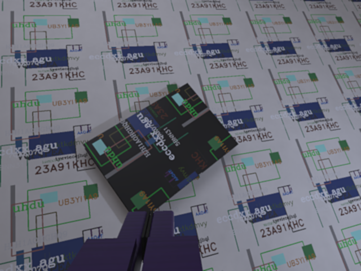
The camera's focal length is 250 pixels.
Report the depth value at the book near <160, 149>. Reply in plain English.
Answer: The book near <160, 149> lies at roughly 0.436 m from the camera.
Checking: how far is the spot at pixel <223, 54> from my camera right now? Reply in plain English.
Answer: Looking through the camera, the spot at pixel <223, 54> is about 0.575 m away.
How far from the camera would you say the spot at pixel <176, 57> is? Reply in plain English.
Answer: Judging by eye, the spot at pixel <176, 57> is 0.544 m from the camera.
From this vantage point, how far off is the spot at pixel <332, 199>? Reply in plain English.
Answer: From where the picture was taken, the spot at pixel <332, 199> is about 0.496 m away.
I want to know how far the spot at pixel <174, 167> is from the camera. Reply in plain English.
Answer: In camera coordinates, the spot at pixel <174, 167> has a depth of 0.429 m.
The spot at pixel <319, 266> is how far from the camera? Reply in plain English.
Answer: From the viewpoint of this photo, the spot at pixel <319, 266> is 0.442 m away.
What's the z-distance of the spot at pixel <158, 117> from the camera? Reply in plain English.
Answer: The spot at pixel <158, 117> lies at roughly 0.458 m from the camera.
